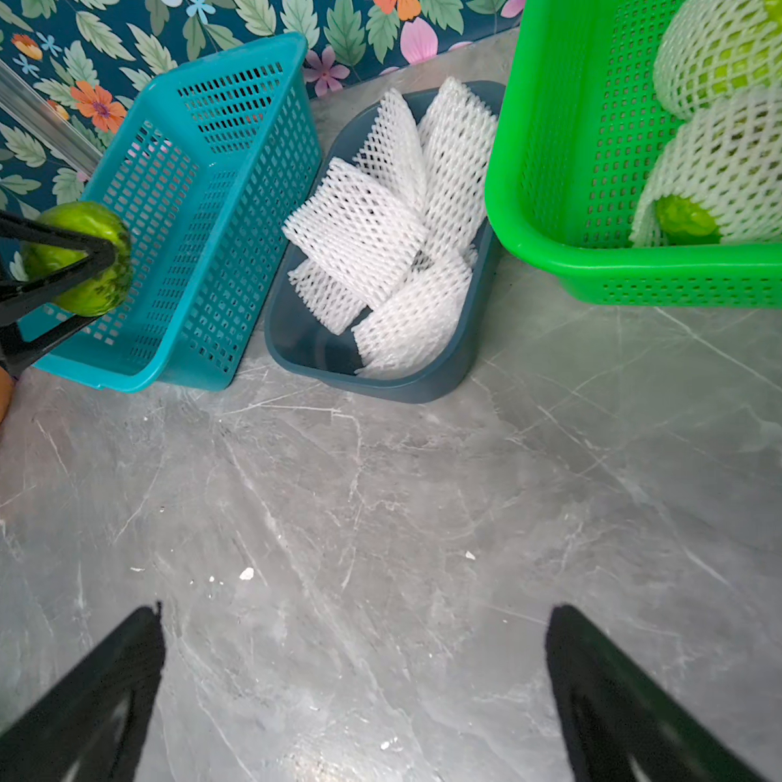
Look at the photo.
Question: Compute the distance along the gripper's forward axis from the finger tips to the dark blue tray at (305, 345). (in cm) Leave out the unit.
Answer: 28.9

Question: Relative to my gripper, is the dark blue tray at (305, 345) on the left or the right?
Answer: left

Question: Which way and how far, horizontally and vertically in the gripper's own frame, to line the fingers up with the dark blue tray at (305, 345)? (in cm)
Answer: left by 3.4, down by 5.5

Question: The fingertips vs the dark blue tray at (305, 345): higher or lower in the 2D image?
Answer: lower

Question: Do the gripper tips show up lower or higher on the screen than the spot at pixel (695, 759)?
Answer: higher

